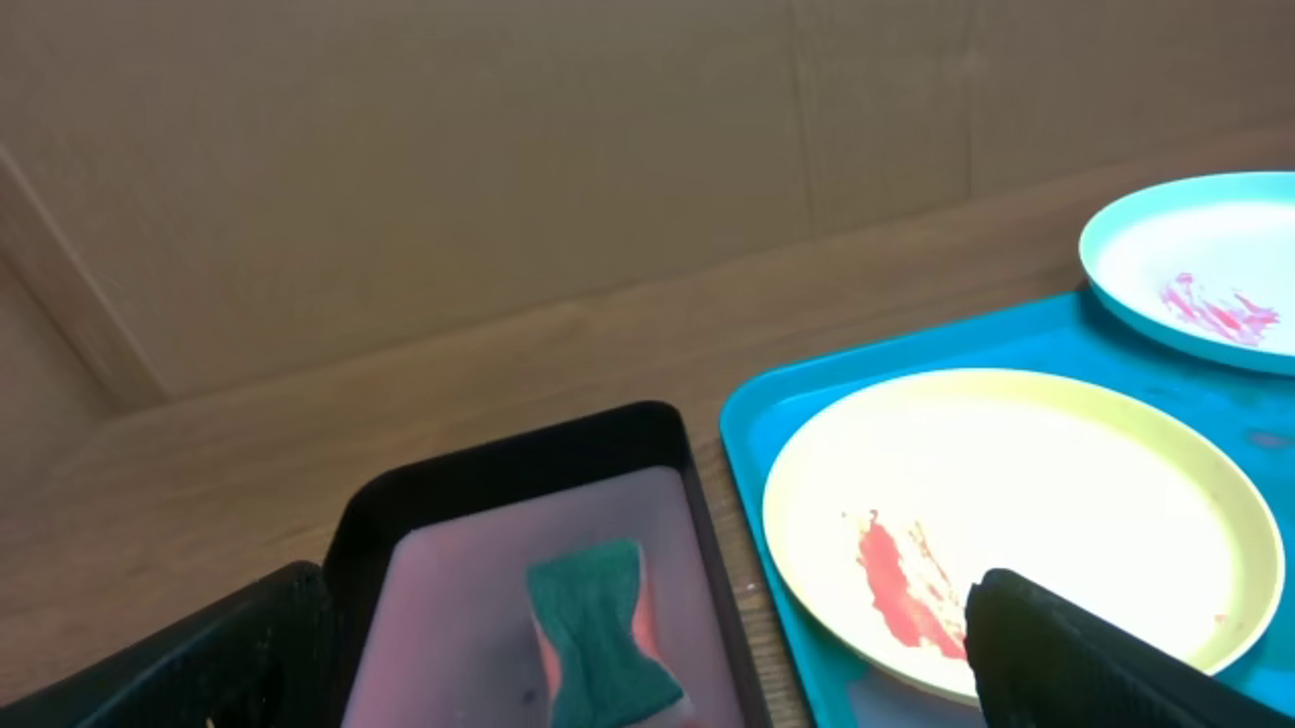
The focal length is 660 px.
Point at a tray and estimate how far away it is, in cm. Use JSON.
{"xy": [1059, 336], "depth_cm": 38.9}
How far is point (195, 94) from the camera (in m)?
0.522
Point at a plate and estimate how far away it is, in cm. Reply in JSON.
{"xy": [964, 472], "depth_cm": 31.5}
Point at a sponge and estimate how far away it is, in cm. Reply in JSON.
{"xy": [614, 686], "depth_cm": 23.7}
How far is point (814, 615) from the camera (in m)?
0.250
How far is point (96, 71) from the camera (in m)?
0.510
